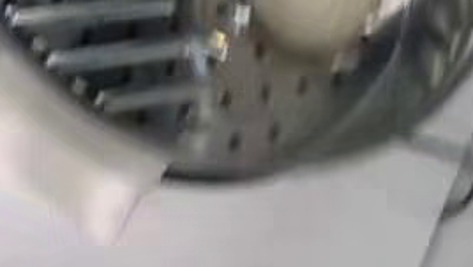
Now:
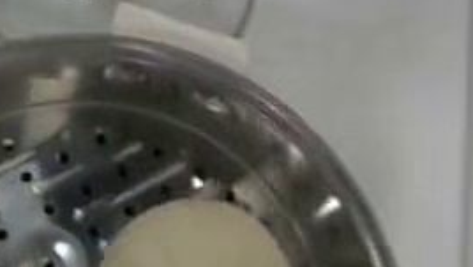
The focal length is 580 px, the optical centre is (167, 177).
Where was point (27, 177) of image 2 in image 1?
out of view
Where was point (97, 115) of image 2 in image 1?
out of view
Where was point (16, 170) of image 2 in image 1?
out of view
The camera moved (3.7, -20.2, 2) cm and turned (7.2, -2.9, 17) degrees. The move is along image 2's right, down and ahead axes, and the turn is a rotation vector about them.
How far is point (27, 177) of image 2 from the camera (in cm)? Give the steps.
In image 1: out of view, so can't triangulate
Depth by eye ≈ 33.3 cm
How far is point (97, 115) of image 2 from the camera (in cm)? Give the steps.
In image 1: out of view, so can't triangulate
Depth by eye ≈ 34.7 cm
